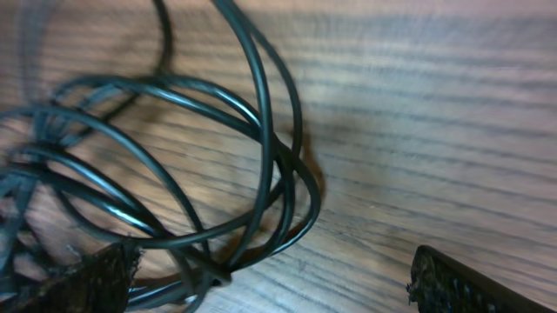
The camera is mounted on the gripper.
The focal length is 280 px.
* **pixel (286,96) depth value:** 140 mm
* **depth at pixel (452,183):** 124 mm
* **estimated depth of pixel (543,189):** 116 mm
